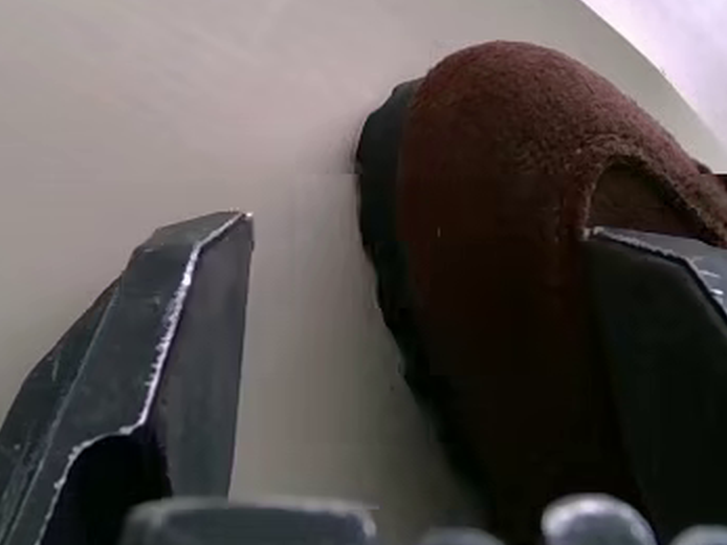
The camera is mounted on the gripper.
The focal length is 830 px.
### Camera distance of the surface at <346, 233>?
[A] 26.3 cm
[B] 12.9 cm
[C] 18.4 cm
B

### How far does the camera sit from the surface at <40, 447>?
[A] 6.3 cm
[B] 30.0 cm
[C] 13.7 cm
A

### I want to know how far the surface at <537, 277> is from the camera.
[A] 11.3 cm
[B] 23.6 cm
A

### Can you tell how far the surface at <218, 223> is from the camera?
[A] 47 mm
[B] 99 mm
B

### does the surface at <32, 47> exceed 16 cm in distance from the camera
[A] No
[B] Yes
A

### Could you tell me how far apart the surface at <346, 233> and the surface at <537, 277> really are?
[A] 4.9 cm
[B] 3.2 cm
B

